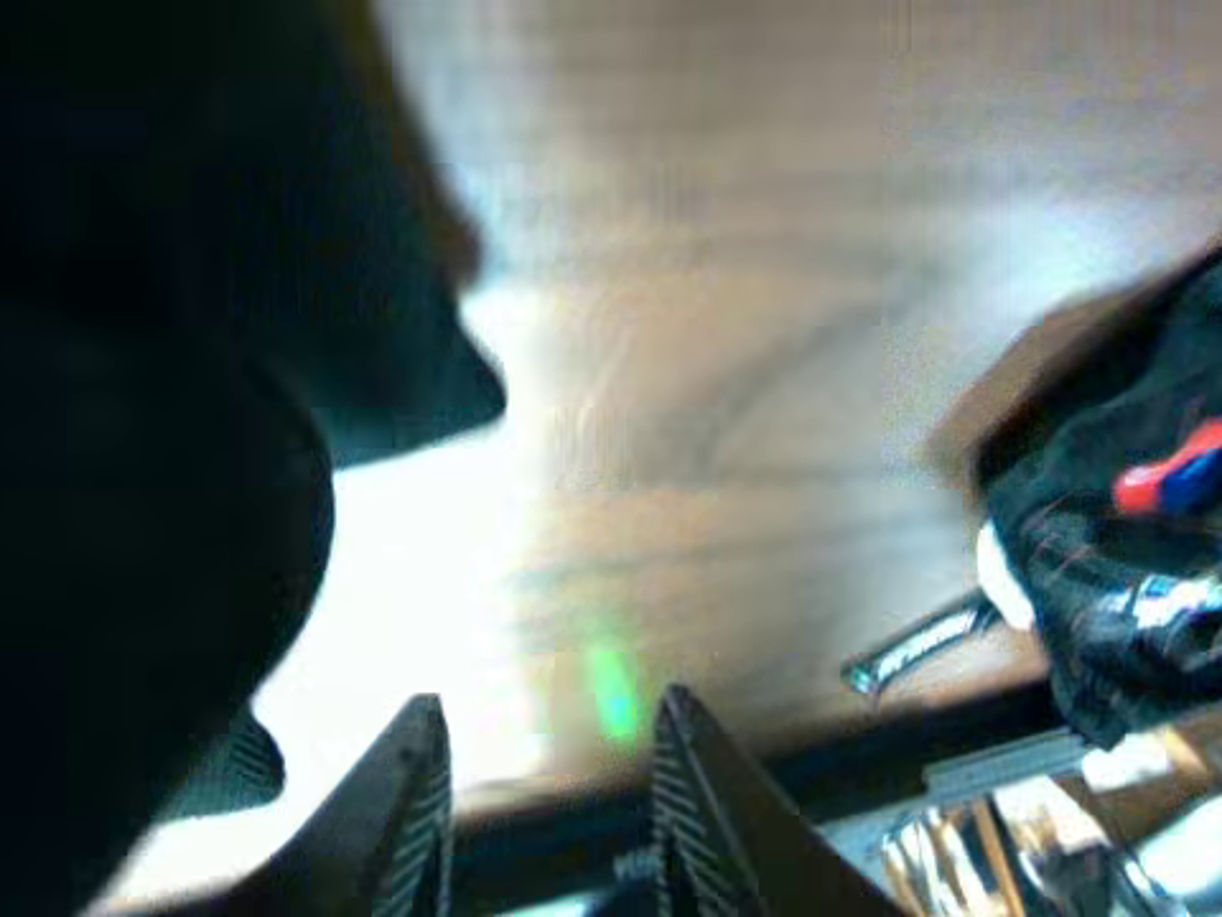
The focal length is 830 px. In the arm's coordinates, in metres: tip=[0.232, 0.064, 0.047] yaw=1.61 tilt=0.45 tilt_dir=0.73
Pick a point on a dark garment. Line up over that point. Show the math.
Dark garment: at (1169, 594)
Spot straight below the gripper: (438, 413)
Gap right in the picture ≈ 0.188 m
Gap up in the picture ≈ -0.089 m
Picture right, in the arm's axes = (cos(yaw), sin(yaw)) = (cos(1.61), sin(1.61)) = (-0.039, 0.999)
Picture up, in the arm's axes = (-sin(yaw), cos(yaw)) = (-0.999, -0.039)
Move = gap right × picture right + gap up × picture up = 0.188 × (-0.039, 0.999) + (-0.089) × (-0.999, -0.039) = (0.082, 0.191) m
New position = tip + move = (0.232, 0.064) + (0.082, 0.191) = (0.314, 0.255) m
Length of the move = √(0.082² + 0.191²) = 0.208 m
Already lined up (within 0.02 m)? 0.208 ≥ 0.02, so no
